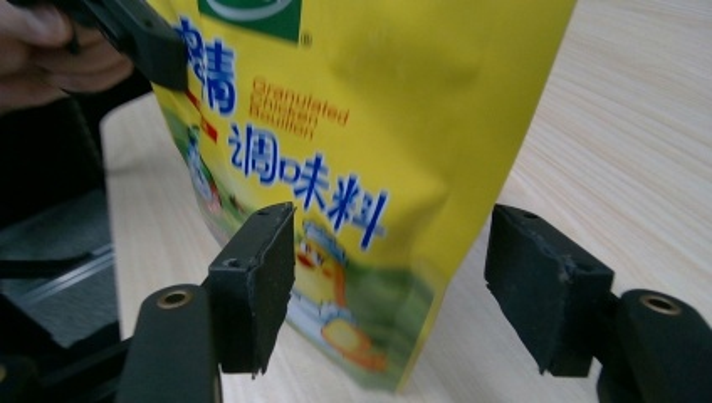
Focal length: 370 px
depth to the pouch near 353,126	9.8 cm
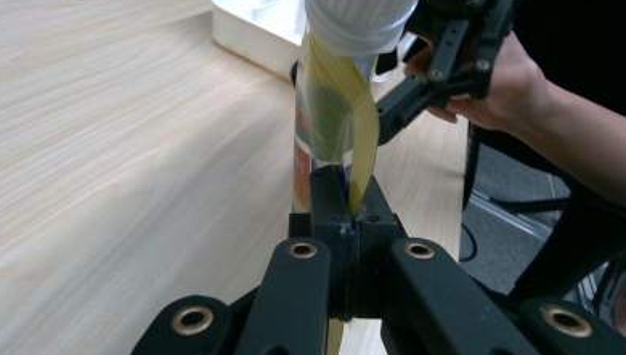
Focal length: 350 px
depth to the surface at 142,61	35.4 cm
